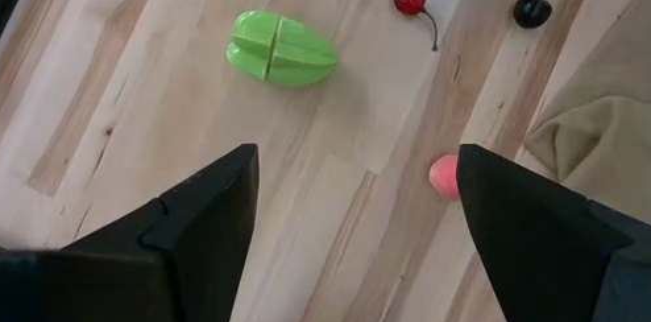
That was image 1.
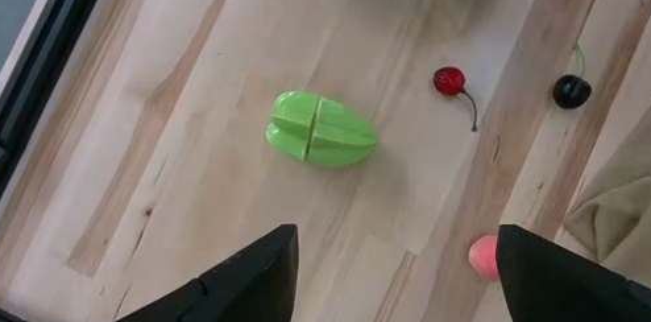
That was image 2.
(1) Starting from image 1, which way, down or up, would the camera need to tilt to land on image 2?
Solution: up
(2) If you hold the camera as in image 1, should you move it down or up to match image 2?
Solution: up
